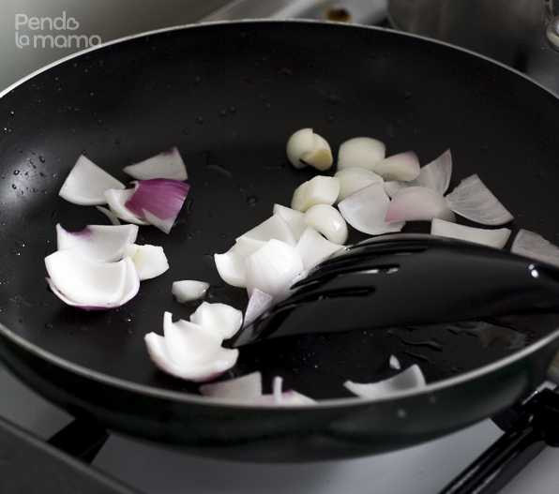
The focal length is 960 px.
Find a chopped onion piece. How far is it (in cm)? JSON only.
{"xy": [91, 279], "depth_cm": 41.6}
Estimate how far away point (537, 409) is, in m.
0.369
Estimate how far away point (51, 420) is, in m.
0.392
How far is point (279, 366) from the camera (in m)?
0.392
